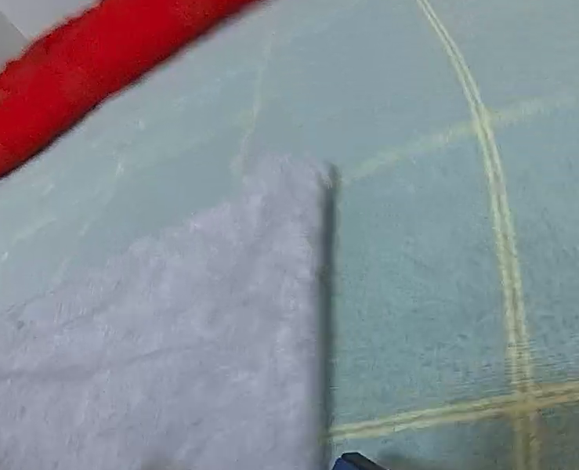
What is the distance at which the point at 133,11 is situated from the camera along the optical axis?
0.71 metres

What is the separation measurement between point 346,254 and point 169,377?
91 mm

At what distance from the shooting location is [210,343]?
0.23 m

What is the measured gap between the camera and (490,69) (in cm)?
30.3

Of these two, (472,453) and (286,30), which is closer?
(472,453)

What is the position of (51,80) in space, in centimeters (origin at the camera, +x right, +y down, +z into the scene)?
(-32.7, -23.1, 76.0)

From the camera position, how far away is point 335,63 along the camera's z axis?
1.366 ft

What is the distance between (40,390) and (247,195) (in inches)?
5.96

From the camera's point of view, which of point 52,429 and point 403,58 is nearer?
point 52,429

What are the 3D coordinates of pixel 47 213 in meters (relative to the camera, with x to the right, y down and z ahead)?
(-0.243, -0.026, 0.553)

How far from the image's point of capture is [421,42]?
37.1cm

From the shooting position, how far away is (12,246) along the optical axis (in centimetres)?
54.1

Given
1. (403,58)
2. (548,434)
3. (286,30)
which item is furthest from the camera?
(286,30)

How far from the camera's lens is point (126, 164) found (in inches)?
19.95

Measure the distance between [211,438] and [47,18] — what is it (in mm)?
2750

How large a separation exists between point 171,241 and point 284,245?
8.3 centimetres

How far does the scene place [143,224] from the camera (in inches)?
15.42

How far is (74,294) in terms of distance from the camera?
1.078 ft

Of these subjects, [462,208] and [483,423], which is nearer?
[483,423]

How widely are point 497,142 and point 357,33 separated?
8.76 inches

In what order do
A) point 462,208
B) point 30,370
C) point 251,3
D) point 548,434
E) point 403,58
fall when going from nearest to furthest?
point 548,434
point 462,208
point 30,370
point 403,58
point 251,3

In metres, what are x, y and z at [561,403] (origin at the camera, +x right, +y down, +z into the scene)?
(0.080, 0.044, 0.149)

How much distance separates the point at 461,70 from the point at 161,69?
1.564 ft
